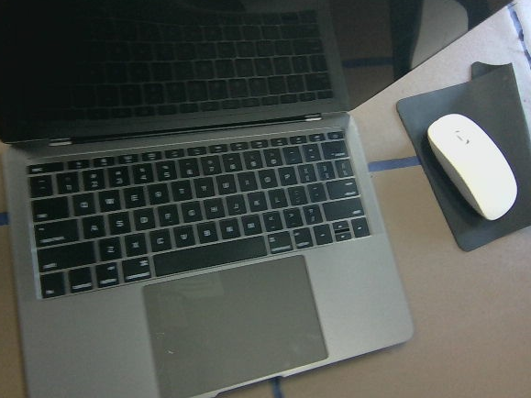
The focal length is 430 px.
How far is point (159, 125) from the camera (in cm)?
35.0
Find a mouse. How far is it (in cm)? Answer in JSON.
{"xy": [469, 155], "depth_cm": 40.9}
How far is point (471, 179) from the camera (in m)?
0.403
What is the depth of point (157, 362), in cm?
31.7
